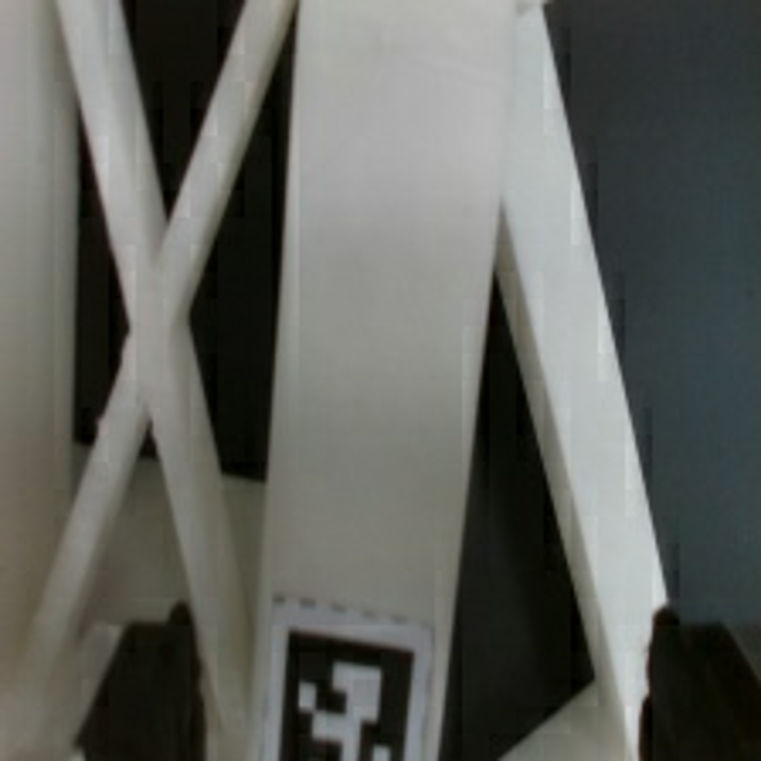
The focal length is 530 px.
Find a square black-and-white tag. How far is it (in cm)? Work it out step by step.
Position in the image: (344, 684)
Opposite edges: (269, 680), (425, 691)
Apparent size = √((425 - 269)² + (691 - 680)²) = 156 px
Real size ≈ 2.5 cm
Distance = focal length · real size / apparent size = 530 · 2.5 / 156 = 8.5 cm
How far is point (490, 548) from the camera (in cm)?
19.1
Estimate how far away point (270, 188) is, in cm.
16.9
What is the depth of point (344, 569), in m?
0.082
